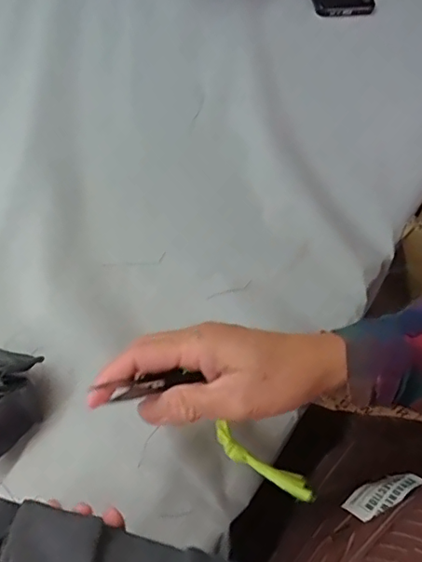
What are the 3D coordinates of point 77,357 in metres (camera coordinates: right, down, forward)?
(-0.109, 0.063, 0.425)

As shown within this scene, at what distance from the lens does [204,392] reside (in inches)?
11.82

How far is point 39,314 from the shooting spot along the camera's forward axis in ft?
1.43

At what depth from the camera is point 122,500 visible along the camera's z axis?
38.3 cm

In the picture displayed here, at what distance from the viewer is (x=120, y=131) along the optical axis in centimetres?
53.0

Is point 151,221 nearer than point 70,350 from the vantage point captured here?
No

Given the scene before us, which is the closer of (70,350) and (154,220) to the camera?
(70,350)

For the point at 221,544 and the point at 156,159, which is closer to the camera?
the point at 221,544

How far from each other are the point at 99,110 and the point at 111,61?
0.08 m

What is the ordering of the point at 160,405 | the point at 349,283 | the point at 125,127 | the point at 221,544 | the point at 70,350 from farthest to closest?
the point at 125,127, the point at 349,283, the point at 70,350, the point at 221,544, the point at 160,405

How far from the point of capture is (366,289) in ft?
1.55

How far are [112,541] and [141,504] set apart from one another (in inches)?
2.56

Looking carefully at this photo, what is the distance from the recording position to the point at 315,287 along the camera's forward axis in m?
0.47

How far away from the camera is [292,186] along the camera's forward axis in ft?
1.63

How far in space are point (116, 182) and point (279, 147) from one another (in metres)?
0.17

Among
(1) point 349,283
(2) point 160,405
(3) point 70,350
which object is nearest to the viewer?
(2) point 160,405

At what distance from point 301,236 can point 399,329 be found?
0.17m

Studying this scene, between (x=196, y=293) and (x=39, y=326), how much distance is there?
0.445 ft

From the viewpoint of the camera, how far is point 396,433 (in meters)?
0.46

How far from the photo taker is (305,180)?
503mm

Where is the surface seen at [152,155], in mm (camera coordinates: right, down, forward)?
(-59, -126, 515)

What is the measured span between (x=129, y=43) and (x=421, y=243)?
39.4 cm

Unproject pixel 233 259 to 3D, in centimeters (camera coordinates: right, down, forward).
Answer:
(2.0, -2.0, 47.7)
